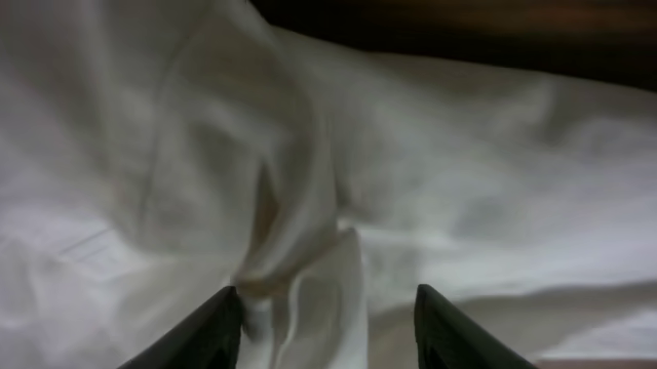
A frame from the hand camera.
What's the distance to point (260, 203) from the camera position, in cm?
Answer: That's 11 centimeters.
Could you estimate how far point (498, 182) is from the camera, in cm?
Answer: 11 centimeters or so.
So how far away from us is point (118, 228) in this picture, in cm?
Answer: I'd say 11 centimeters.
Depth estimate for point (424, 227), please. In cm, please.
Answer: The camera is 12 centimeters from point (424, 227).
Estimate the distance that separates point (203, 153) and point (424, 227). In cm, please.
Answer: Roughly 8 centimeters in a straight line.
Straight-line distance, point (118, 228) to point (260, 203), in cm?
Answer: Just about 5 centimeters.
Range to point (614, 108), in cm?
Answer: It's 10 centimeters away.
